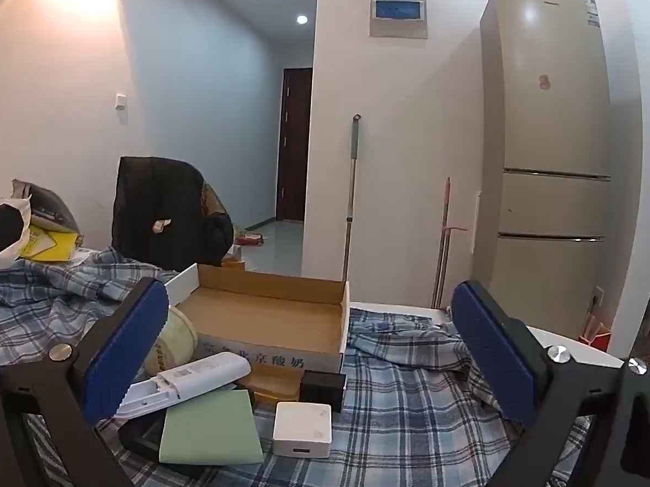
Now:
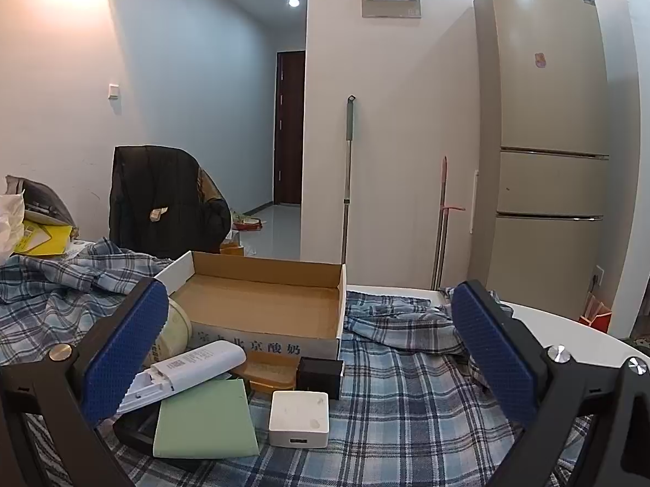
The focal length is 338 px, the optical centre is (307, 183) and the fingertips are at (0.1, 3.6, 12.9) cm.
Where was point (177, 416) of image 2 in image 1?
[182, 424]
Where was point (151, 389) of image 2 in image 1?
[157, 397]
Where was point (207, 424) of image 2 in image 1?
[212, 431]
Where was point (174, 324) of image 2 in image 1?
[180, 334]
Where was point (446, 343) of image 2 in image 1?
[446, 359]
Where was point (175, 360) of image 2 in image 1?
[181, 369]
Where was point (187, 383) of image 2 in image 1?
[192, 392]
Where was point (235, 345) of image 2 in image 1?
[240, 356]
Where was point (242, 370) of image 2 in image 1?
[247, 381]
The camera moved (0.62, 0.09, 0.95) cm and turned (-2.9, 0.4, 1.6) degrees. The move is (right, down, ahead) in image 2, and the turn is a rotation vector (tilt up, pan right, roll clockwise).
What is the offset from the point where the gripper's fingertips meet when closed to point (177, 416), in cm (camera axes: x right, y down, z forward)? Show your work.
Same point in image 1: (182, 424)
Lens distortion: too large to triangulate
Depth ≈ 19.0 cm
Right of the camera ≈ -9.6 cm
Down from the camera ≈ 17.2 cm
Offset = (right, down, depth) - fingertips = (-9.6, 17.2, 19.0) - (0.1, 3.6, 12.9) = (-9.7, 13.6, 6.1) cm
Would the fingertips close on that exact spot? no
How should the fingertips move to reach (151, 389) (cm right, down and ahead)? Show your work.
Same point in image 1: (157, 397)
Lens distortion: too large to triangulate
Depth ≈ 20.4 cm
Right of the camera ≈ -12.0 cm
Down from the camera ≈ 15.9 cm
Offset = (right, down, depth) - fingertips = (-12.0, 15.9, 20.4) - (0.1, 3.6, 12.9) = (-12.1, 12.3, 7.5) cm
Would the fingertips close on that exact spot? no
